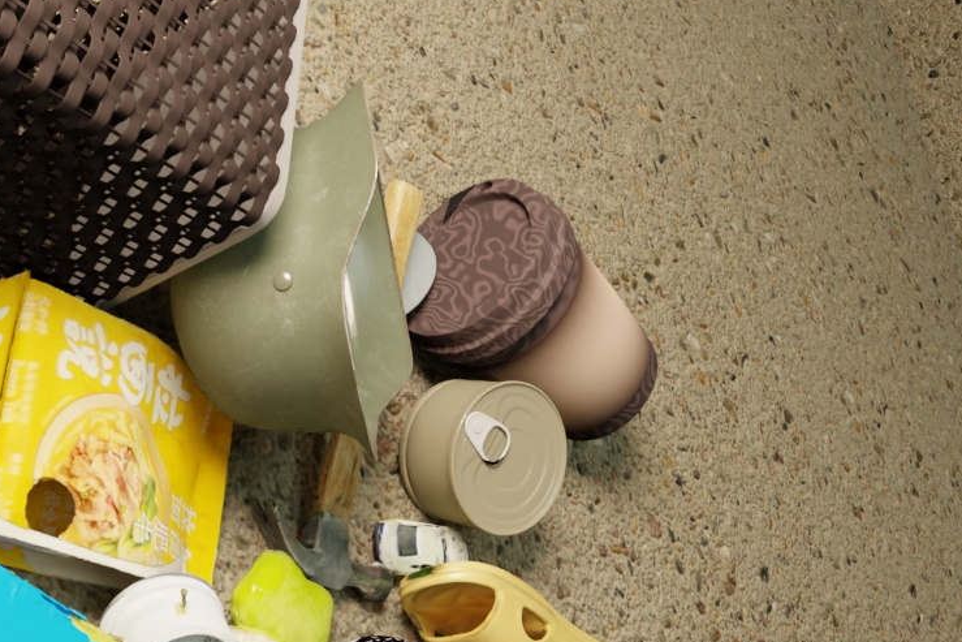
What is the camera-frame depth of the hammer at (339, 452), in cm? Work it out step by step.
Edge pixels: (397, 179), (365, 601)
Real size across the view ≈ 33.2 cm
Apparent size = √((397 - 365)² + (601 - 179)²) = 423 px
Focal length ≈ 1190 px
Depth = focal length · real size / apparent size = 1190 · 33.2 / 423 = 93.4 cm
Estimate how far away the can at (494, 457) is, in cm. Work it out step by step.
Edge pixels: (399, 457), (567, 457)
Real size across the view ≈ 14.2 cm
Apparent size = 567 - 399 = 168 px
Depth = focal length · real size / apparent size = 1190 · 14.2 / 168 = 100.6 cm
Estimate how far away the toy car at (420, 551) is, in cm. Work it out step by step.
Edge pixels: (373, 553), (465, 542)
Real size across the view ≈ 7.6 cm
Apparent size = √((465 - 373)² + (553 - 542)²) = 93 px
Depth = focal length · real size / apparent size = 1190 · 7.6 / 93 = 97.2 cm
